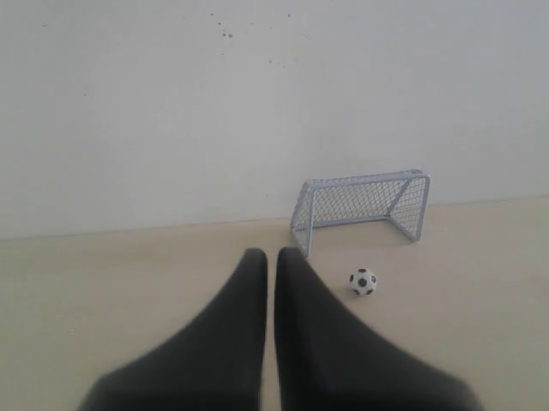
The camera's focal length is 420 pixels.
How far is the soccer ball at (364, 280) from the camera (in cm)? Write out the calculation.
True span ≈ 3.5 cm
Opposite edges: (354, 291), (372, 273)
Apparent span = √((372 − 354)² + (291 − 273)²) = 25 px
Distance = focal length × true span ÷ apparent span = 420 × 3.5 ÷ 25 = 58.8 cm
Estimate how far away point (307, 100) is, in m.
0.688
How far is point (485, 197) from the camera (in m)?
0.832
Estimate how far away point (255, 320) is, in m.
0.077
